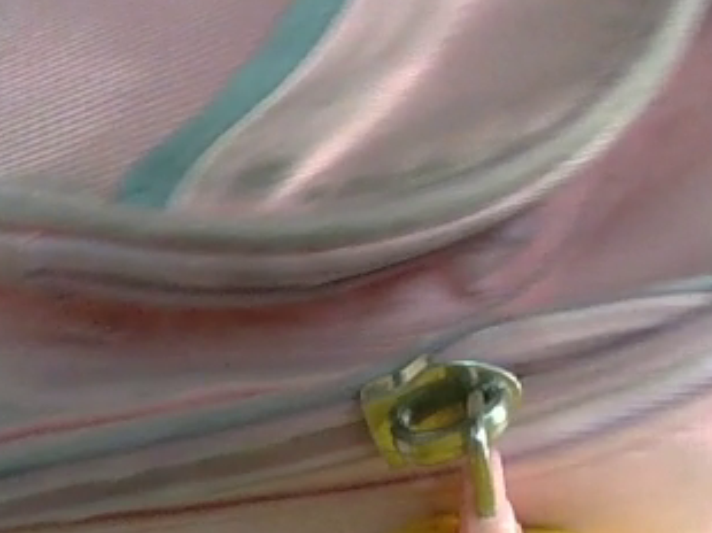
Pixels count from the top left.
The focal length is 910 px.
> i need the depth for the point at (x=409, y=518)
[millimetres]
Looks like 93 mm.
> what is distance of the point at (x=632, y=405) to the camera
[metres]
Somewhere near 0.085 m.
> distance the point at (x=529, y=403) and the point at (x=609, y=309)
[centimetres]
They're about 1.3 cm apart.
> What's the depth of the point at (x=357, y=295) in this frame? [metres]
About 0.122 m from the camera.
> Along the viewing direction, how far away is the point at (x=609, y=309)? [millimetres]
The camera is 90 mm from the point at (x=609, y=309).
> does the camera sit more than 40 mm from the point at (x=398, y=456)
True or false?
true
